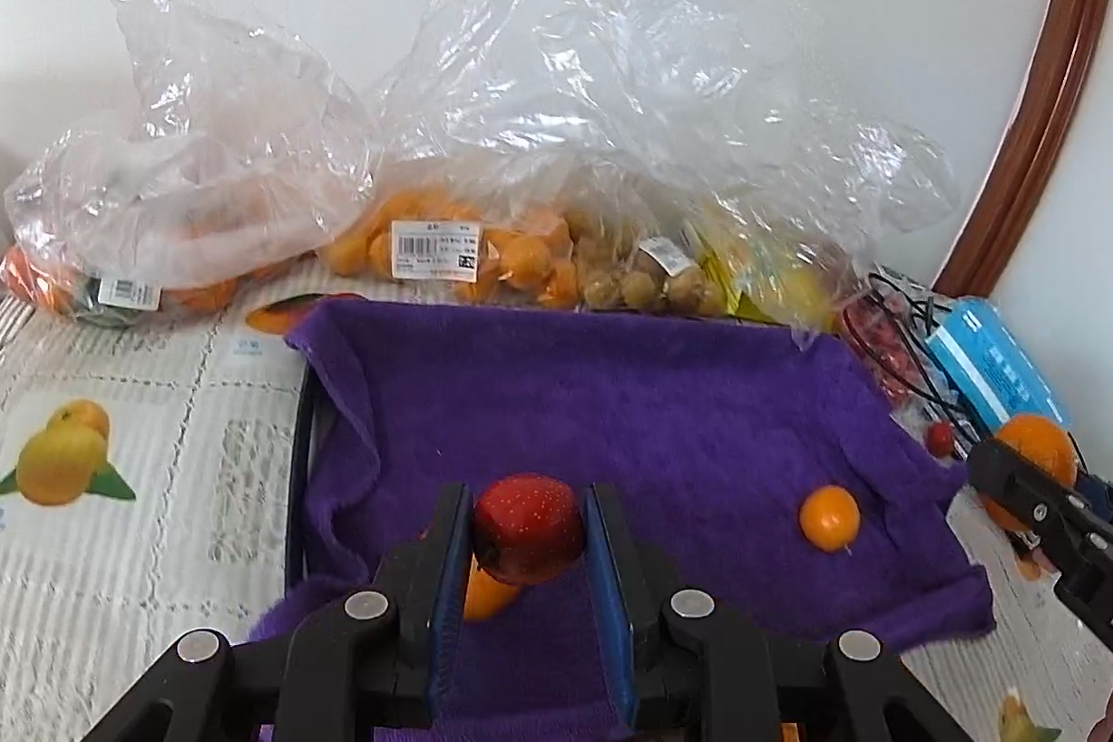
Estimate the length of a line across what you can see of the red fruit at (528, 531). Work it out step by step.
Actual size ≈ 2.4 cm
Endpoints: (526, 473), (531, 585)
Apparent size = √((531 - 526)² + (585 - 473)²) = 112 px
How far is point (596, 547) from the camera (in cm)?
9.9
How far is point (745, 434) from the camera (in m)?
0.310
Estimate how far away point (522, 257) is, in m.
0.341
